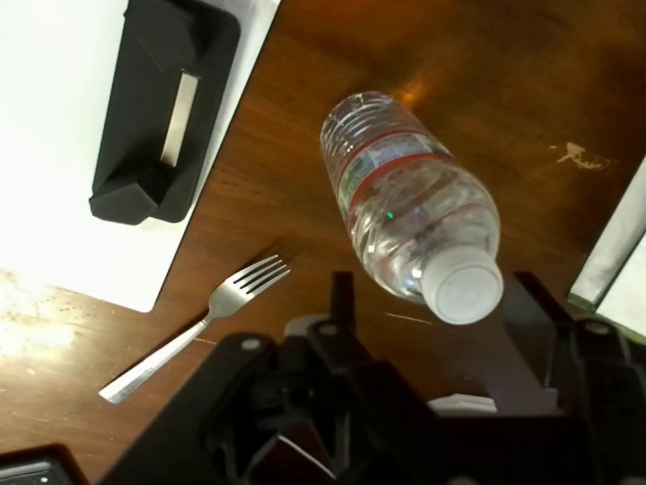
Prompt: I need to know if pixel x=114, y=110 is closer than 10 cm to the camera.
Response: no

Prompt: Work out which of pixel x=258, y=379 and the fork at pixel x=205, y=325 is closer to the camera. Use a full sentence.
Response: In the depth comparison of pixel x=258, y=379 and the fork at pixel x=205, y=325, the closer one is pixel x=258, y=379.

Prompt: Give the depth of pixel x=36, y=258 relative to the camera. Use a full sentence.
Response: The range from the camera to pixel x=36, y=258 is 35.7 cm.

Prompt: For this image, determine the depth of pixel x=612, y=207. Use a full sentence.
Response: Pixel x=612, y=207 sits 38.6 cm from the camera.

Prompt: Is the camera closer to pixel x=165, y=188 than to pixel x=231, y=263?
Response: yes

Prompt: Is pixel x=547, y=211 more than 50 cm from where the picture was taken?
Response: no

